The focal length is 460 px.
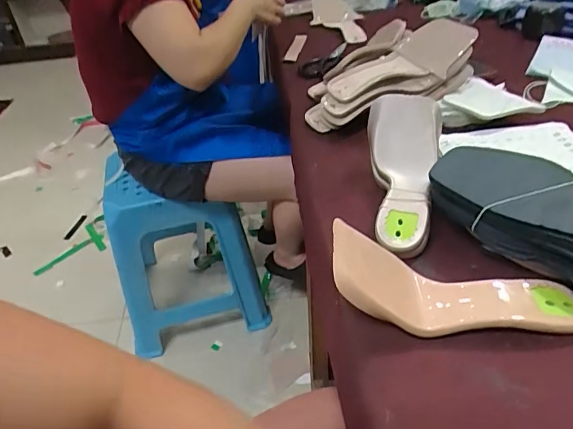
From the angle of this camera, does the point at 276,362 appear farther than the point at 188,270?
No

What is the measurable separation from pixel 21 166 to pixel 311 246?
1.83 meters

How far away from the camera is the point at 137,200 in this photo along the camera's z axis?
1.04 meters

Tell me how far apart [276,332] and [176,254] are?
17.79 inches

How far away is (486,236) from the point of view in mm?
471

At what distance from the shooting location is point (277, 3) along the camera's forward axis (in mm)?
908

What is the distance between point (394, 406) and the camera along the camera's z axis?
375mm

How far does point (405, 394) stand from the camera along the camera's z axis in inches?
14.81

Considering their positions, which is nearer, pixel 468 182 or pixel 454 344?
pixel 454 344

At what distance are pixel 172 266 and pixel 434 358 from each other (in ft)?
4.04

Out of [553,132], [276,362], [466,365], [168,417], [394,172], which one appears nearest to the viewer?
[168,417]

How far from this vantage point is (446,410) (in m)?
0.35

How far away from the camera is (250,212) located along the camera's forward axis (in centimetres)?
166.4

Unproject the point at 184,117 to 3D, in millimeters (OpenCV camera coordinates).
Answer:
(-210, -199, 947)

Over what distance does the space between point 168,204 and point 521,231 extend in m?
0.76

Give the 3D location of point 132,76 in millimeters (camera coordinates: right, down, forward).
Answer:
(-283, -254, 845)

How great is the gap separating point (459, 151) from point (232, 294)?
843 mm

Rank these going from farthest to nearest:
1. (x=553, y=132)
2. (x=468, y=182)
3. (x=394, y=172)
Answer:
(x=553, y=132), (x=394, y=172), (x=468, y=182)

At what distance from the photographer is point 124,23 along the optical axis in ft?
2.46

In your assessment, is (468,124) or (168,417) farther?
(468,124)

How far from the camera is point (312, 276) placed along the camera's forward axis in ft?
2.39

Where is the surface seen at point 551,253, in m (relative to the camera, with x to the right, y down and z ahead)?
(0.250, 0.037, 0.435)

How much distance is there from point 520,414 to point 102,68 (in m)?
0.83
